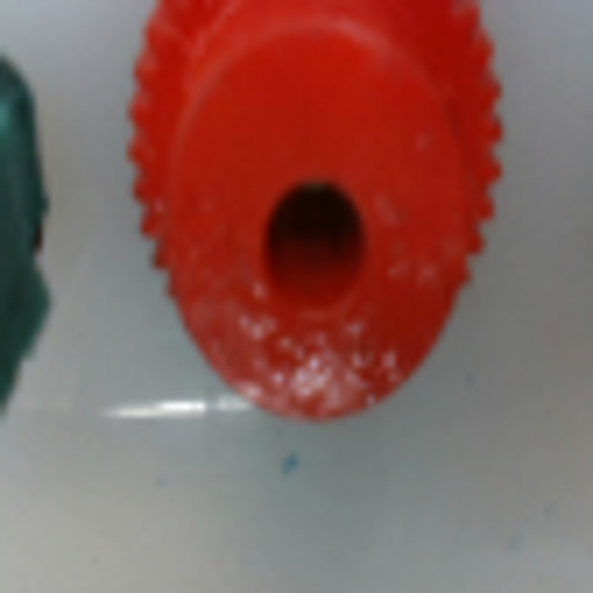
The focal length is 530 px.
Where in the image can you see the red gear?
(314, 194)

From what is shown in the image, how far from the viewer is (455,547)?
289mm

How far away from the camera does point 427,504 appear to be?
278 mm
